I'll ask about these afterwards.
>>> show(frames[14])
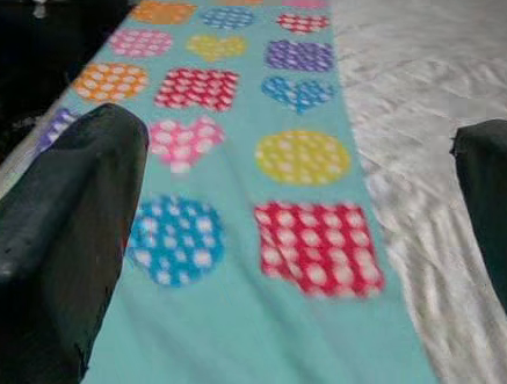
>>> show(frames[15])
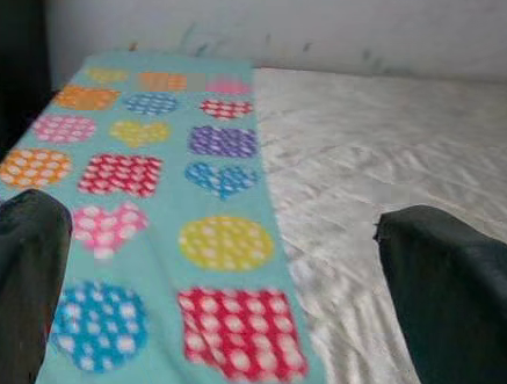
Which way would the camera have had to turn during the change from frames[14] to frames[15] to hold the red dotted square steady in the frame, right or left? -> left
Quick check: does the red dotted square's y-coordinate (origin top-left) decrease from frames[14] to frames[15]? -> no
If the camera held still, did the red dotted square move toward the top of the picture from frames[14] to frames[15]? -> no
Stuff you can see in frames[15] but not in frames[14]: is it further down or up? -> up
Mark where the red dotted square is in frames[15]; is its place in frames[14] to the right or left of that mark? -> right
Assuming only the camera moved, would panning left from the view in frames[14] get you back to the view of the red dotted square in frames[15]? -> no
